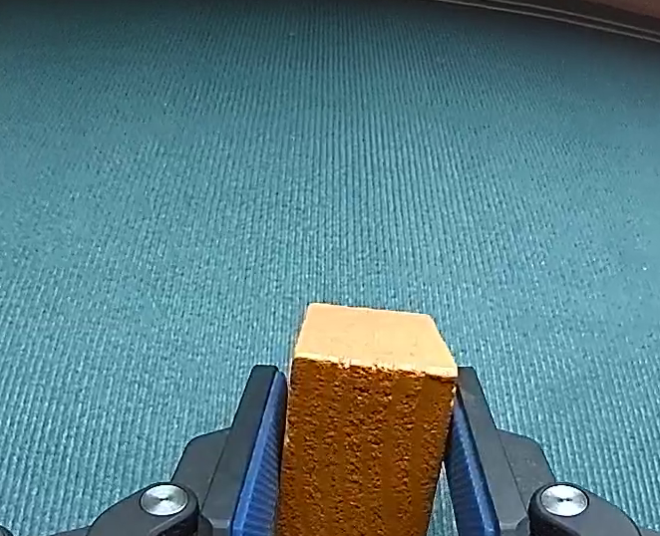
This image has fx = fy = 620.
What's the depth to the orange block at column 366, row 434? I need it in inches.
4.3 inches
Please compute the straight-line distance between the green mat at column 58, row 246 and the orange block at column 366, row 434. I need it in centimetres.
11.2 centimetres
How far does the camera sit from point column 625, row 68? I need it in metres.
0.287 metres
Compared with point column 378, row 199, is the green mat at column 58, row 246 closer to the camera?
yes
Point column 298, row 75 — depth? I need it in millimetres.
239 millimetres
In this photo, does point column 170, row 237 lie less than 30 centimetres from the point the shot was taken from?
yes
